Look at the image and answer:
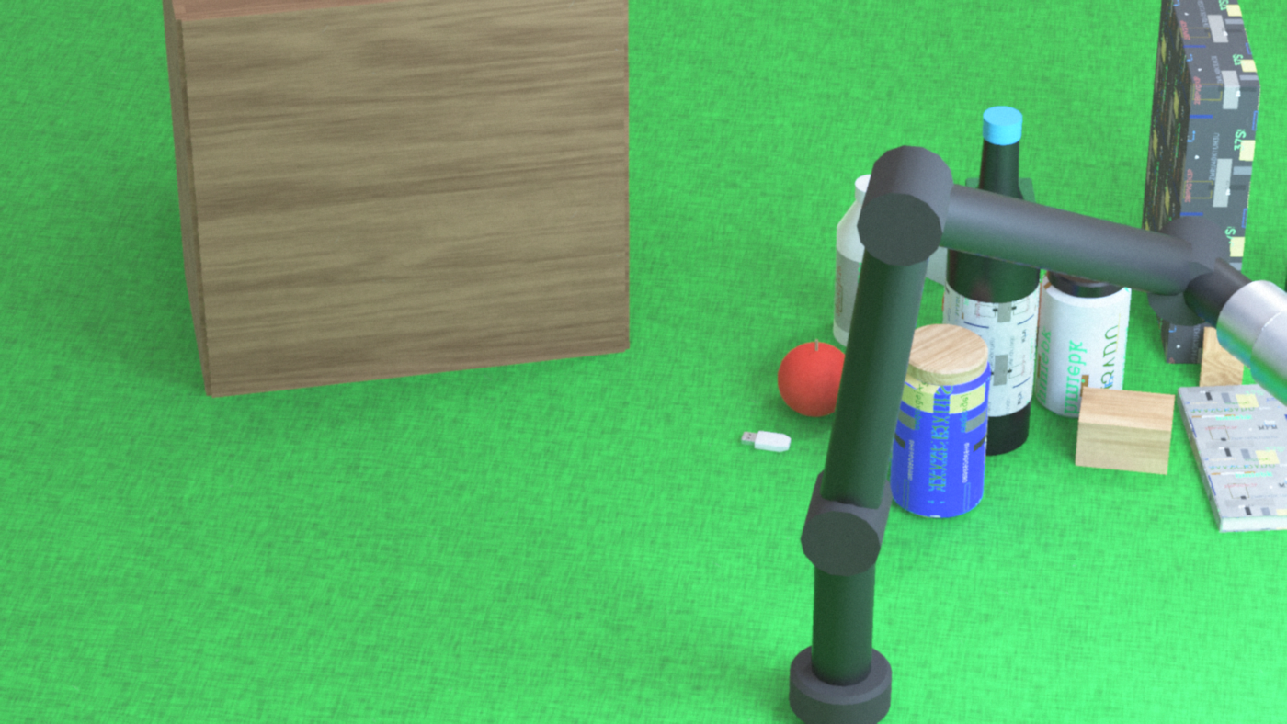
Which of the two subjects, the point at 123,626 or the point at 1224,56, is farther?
the point at 1224,56

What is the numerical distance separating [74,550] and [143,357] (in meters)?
0.274

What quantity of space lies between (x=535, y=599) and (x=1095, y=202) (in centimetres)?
76.7

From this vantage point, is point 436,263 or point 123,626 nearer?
point 123,626

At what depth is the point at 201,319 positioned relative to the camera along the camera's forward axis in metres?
3.073

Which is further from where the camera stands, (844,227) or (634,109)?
(634,109)

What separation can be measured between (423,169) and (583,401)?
0.243 metres

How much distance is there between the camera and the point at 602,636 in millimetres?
2848

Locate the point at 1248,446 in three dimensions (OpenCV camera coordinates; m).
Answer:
(0.495, 0.069, 3.030)

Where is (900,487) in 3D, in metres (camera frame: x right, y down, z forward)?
(0.206, 0.100, 2.968)

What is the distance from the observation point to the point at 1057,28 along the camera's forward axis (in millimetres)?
3639

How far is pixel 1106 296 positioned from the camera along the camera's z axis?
3.019 meters

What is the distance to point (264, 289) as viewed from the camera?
10.056ft

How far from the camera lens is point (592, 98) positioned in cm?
302.5

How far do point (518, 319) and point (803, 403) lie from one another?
0.257m

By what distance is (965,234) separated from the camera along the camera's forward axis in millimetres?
2548

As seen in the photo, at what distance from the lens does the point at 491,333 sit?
313.3 centimetres
